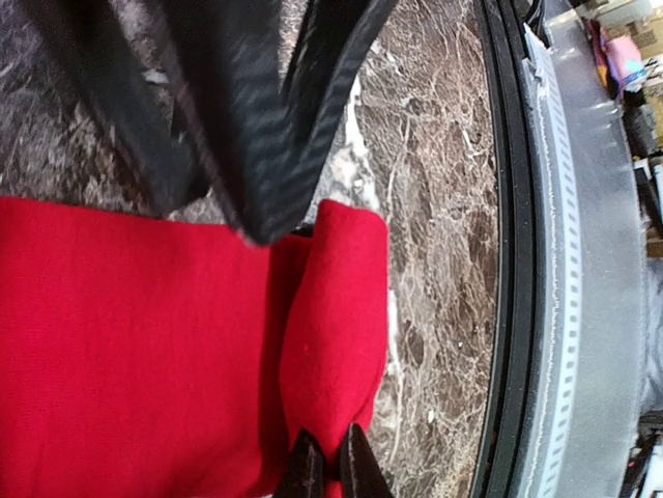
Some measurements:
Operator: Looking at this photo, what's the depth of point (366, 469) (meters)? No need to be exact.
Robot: Roughly 0.06m from the viewpoint.
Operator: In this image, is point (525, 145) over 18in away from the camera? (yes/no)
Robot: no
